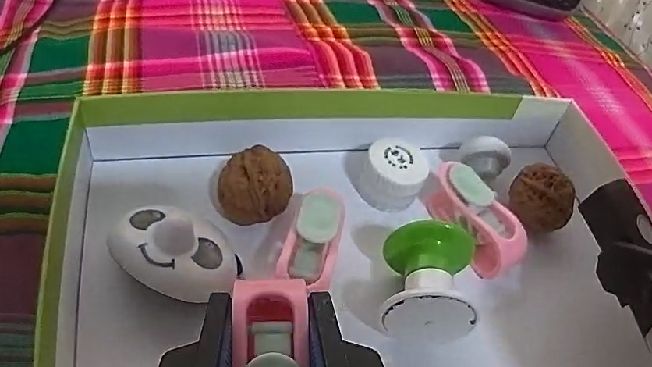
Scanning sideways across the image, starting from which edge, left or right, would the white oval gadget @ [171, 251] turn up sooner?
=> left
From the camera's view, would pushing the white cap @ [391, 177] on its right side make it slide toward the white oval gadget?
=> yes
